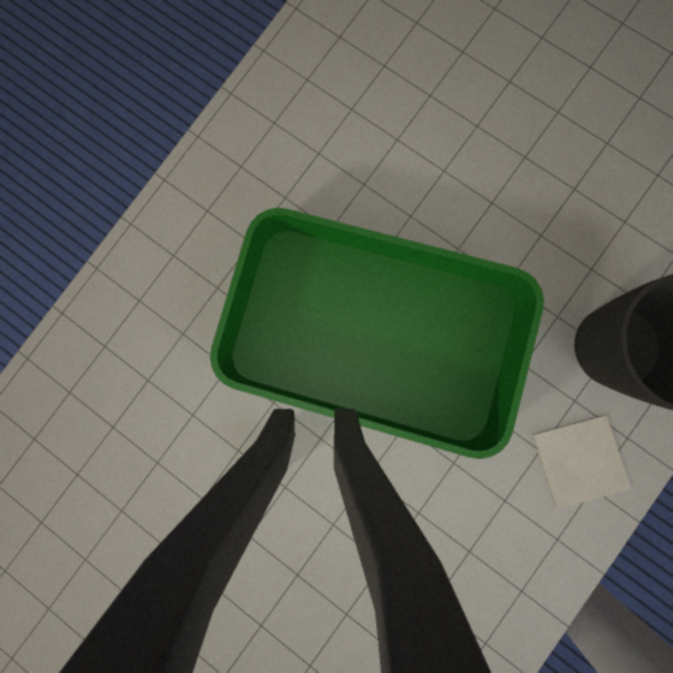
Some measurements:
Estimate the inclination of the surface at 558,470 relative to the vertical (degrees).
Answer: About 90°.
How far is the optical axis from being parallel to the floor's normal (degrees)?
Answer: About 5°.
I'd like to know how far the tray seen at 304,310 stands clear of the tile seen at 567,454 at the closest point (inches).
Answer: About 1.4 inches.
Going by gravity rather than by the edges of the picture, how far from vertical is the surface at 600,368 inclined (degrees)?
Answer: About 11°.
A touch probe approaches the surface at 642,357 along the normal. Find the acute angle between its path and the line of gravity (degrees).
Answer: About 0°.
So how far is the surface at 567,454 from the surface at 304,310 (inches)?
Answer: About 10.1 inches.
